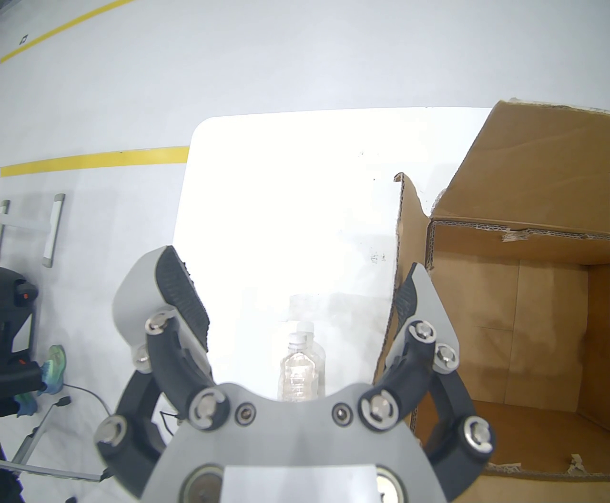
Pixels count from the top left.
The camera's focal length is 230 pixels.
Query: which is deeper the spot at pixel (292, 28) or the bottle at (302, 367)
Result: the spot at pixel (292, 28)
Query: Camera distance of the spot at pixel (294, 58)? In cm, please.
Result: 117.5 cm
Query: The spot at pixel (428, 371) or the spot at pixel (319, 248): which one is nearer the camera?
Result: the spot at pixel (428, 371)
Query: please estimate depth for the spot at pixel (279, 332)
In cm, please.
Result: 40.2 cm
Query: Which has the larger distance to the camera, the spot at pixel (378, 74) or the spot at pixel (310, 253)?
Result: the spot at pixel (378, 74)
